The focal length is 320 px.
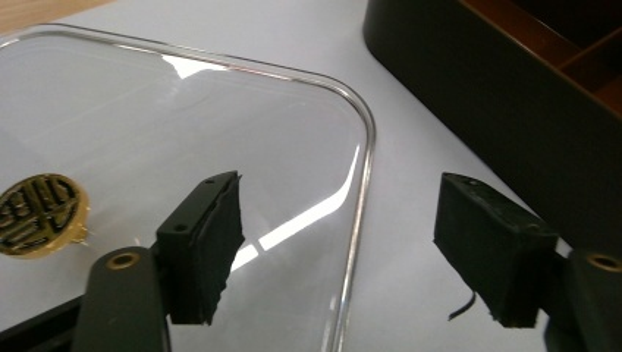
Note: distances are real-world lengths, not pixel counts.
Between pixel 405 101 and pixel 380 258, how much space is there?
0.099 metres

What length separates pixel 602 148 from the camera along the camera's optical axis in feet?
0.397

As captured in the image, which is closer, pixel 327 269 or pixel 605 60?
pixel 327 269

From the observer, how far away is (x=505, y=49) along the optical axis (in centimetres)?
13.5

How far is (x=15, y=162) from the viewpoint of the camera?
0.547ft

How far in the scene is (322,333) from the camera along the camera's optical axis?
134 millimetres

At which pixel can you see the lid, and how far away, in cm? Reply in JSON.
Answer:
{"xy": [182, 147], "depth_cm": 17.5}

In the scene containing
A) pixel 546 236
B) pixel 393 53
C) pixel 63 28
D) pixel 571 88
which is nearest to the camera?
pixel 546 236

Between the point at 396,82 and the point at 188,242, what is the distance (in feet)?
0.573

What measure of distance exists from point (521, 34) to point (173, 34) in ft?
0.815

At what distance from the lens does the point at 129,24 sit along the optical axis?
0.221 metres

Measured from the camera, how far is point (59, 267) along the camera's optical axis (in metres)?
0.142

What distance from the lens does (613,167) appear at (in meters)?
0.121

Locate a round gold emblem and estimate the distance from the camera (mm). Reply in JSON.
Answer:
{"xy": [35, 216], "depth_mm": 117}

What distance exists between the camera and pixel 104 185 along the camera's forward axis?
0.162m

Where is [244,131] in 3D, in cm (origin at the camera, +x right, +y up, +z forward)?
(-3.7, 2.5, 18.1)

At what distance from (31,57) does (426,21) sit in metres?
0.242

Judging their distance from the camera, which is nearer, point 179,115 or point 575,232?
point 575,232

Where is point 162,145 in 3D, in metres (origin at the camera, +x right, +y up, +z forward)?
(-0.081, 0.016, 0.174)
